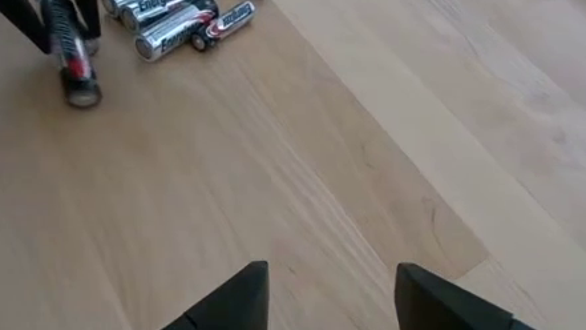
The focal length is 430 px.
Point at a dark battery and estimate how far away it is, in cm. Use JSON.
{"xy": [57, 11], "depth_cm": 18.7}
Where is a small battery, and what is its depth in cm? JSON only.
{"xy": [142, 12], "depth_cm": 20.9}
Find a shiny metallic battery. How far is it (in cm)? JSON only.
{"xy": [234, 19], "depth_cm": 22.7}
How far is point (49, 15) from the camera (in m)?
0.187
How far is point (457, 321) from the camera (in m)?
0.074
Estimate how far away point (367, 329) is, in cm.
15.8
